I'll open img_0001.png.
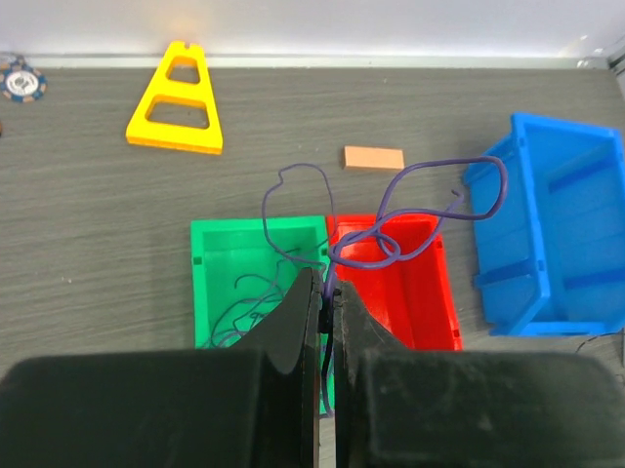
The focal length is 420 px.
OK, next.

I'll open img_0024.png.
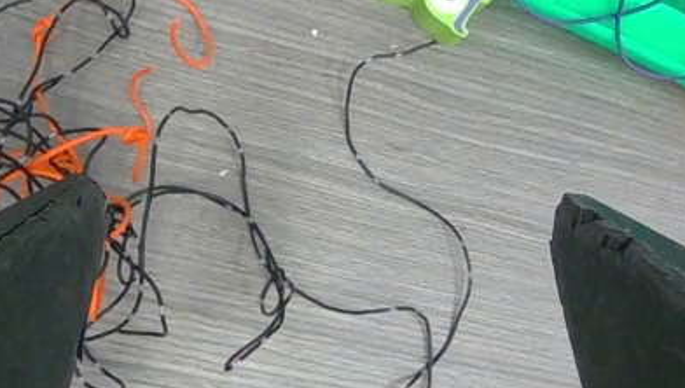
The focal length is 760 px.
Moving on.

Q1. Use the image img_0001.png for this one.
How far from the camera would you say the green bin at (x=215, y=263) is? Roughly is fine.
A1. 0.43 meters.

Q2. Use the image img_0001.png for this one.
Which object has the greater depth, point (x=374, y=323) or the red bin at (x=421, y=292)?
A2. The red bin at (x=421, y=292).

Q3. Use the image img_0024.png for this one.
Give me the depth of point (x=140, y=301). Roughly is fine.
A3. 0.30 meters.

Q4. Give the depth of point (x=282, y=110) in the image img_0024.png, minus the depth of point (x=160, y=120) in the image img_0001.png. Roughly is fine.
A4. -0.14 meters.

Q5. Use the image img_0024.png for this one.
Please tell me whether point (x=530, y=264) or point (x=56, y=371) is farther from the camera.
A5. Point (x=530, y=264).

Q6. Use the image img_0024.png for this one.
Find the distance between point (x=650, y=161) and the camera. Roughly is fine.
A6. 0.37 meters.

